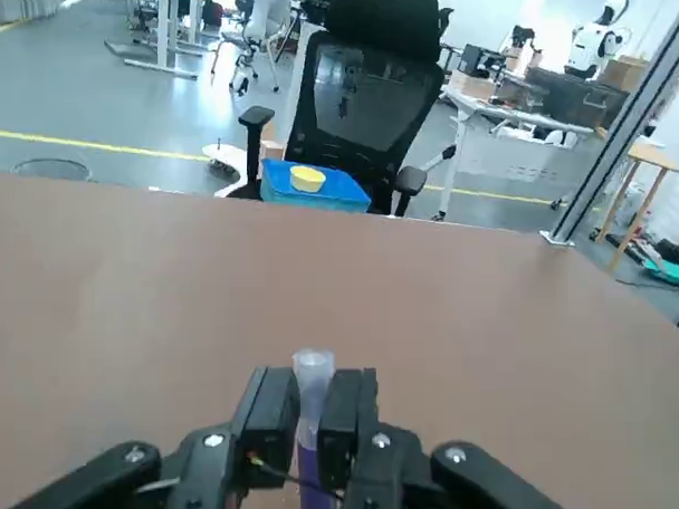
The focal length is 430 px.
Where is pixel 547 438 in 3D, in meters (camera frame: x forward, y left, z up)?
(0.480, -0.234, -0.206)

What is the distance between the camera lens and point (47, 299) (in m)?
0.479

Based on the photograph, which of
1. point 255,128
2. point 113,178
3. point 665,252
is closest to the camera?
point 255,128

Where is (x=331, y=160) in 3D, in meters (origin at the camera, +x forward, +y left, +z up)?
(1.598, 0.031, 0.349)

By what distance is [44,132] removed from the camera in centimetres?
255.0

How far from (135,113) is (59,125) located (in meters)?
0.556

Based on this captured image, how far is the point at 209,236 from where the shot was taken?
65.8 cm

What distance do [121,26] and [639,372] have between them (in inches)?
252.55

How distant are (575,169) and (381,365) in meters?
2.873

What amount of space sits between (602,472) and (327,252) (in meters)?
0.451

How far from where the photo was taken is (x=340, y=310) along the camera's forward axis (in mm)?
582

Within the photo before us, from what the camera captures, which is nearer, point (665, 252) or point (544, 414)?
point (544, 414)

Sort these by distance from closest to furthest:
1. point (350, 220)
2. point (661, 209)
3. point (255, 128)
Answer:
point (350, 220), point (255, 128), point (661, 209)

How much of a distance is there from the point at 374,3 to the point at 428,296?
3.724 feet

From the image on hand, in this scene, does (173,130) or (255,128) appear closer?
(255,128)

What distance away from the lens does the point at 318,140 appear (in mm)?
1580

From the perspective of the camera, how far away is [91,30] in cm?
484.6

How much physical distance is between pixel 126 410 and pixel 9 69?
398.4 centimetres

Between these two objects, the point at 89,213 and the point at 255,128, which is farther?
the point at 255,128

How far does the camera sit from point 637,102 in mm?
796

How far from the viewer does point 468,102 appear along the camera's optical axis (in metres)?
2.344

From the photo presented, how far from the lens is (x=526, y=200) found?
3.451 meters

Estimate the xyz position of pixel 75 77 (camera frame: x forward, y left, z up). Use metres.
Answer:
(3.442, 2.120, 1.423)
